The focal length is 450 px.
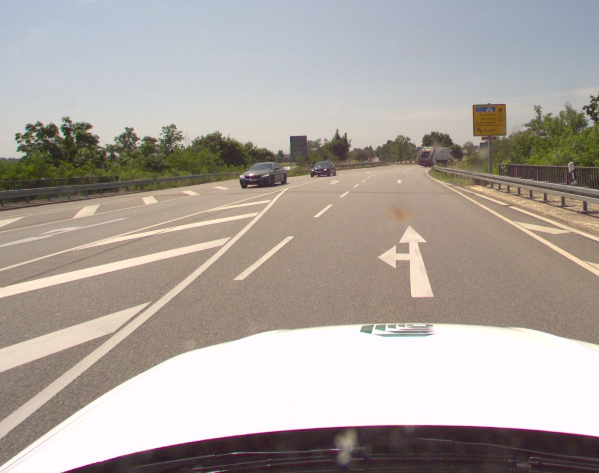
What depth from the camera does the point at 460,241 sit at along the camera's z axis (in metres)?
7.61

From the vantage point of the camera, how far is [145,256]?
7.83 m

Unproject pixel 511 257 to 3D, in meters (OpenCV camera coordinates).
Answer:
(3.10, 0.35, 6.21)

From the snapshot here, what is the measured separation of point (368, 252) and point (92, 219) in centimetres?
996

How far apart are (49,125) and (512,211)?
36769mm

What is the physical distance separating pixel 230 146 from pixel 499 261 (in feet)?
217

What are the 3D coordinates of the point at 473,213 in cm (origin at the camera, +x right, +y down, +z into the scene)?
(462, -55, 1124)

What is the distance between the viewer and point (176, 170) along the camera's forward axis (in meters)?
43.4

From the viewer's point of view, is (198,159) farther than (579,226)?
Yes

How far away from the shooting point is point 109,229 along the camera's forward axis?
11577 millimetres

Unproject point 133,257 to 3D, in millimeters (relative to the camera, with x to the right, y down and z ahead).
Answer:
(-2505, 262, 7892)

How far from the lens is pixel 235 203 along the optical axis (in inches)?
657

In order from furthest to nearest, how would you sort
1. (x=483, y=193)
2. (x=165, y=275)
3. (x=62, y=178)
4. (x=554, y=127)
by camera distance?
(x=62, y=178), (x=554, y=127), (x=483, y=193), (x=165, y=275)

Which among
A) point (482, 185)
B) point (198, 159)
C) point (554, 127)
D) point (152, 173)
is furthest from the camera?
point (198, 159)

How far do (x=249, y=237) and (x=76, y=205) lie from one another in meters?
15.4

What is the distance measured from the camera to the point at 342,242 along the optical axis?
322 inches

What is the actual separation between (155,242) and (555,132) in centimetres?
2637

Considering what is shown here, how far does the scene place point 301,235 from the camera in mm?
9208

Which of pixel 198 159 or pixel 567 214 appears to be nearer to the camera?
pixel 567 214

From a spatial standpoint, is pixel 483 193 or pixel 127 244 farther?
pixel 483 193

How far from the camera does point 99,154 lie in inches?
1792

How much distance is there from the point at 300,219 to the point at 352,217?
1.29 metres

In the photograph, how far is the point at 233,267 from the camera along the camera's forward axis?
264 inches
